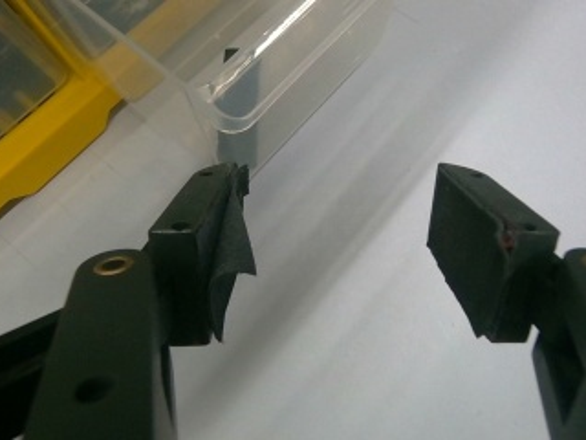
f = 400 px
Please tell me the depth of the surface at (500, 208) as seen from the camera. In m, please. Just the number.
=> 0.084
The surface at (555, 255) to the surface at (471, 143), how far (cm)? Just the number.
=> 14.7
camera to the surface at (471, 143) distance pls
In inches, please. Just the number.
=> 8.1
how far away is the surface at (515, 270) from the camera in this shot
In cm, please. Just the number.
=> 7.7
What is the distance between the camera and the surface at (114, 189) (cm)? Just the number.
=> 20.7
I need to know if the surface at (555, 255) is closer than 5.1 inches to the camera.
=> yes
